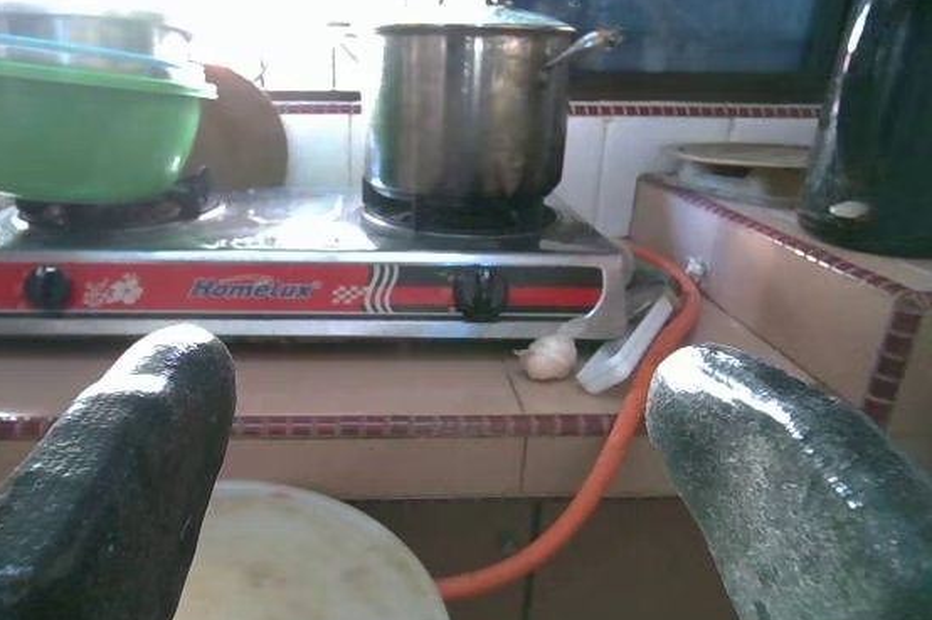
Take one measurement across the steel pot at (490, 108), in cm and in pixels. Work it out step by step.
True size ≈ 21.0 cm
Endpoints: (374, 59), (564, 140)
Apparent size = √((564 - 374)² + (140 - 59)²) = 207 px
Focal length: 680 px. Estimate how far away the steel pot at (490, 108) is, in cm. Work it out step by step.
Distance from the camera = focal length × true size / apparent size = 680 × 21.0 / 207 = 69.0 cm
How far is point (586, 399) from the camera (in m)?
0.549
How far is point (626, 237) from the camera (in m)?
1.020
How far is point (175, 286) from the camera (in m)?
0.602
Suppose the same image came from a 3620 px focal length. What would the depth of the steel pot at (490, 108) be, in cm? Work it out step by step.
Distance from the camera = focal length × true size / apparent size = 3620 × 21.0 / 207 = 367.2 cm
